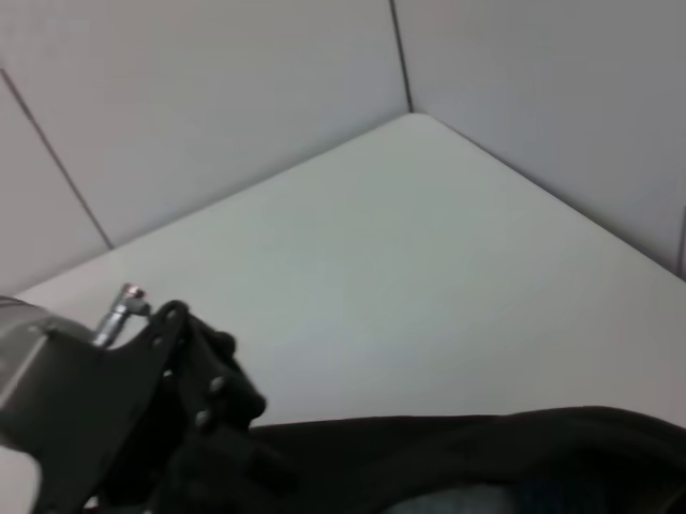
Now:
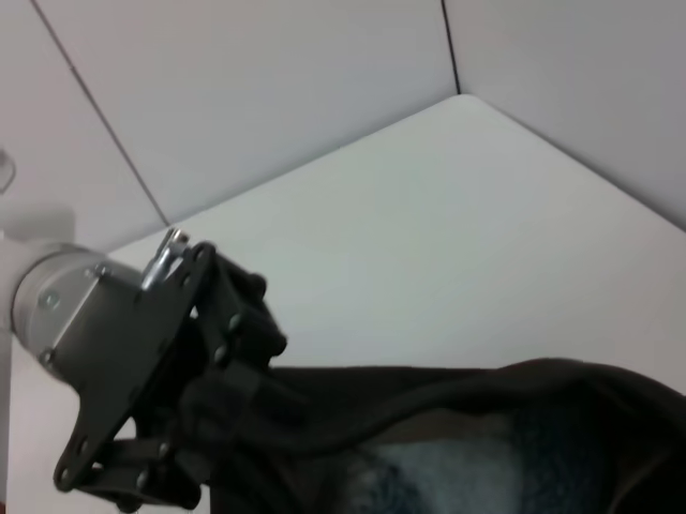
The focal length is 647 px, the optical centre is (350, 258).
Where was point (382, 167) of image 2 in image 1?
[336, 187]
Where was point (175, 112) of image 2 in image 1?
[118, 132]
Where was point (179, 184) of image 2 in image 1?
[123, 207]
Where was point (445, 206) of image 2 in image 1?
[403, 227]
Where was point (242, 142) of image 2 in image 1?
[191, 162]
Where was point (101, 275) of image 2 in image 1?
[49, 333]
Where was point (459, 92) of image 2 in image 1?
[411, 111]
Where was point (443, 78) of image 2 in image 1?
[393, 95]
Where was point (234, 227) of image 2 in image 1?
[183, 251]
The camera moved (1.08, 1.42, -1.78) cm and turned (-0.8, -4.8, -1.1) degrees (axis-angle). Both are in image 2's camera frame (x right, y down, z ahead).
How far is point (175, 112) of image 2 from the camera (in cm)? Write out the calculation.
In image 1: (118, 132)
Lens distortion: small
Corrected for the turn = (118, 132) rotated by (0.8, 4.8, 1.1) degrees = (179, 122)
Shift in y = 122 - 112 = 10 px
Pixels from centre = 122 - 258 = -136 px
Depth = (focal length * move down - pixels from centre * move ahead) / shift = (647 * 1.42 - (-136) * (-1.78)) / 10 = (918.74 - 242.08) / 10 = 676.66 / 10 = 67.7 cm
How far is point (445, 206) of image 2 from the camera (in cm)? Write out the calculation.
In image 1: (403, 227)
Lens distortion: small
Corrected for the turn = (403, 227) rotated by (0.8, 4.8, 1.1) degrees = (459, 219)
Shift in x = 459 - 445 = 14 px
Pixels from centre = 459 - 350 = 109 px
Depth = (focal length * move right - pixels from centre * move ahead) / shift = (647 * 1.08 - 109 * (-1.78)) / 14 = (698.76 - (-194.02)) / 14 = 892.78 / 14 = 63.8 cm
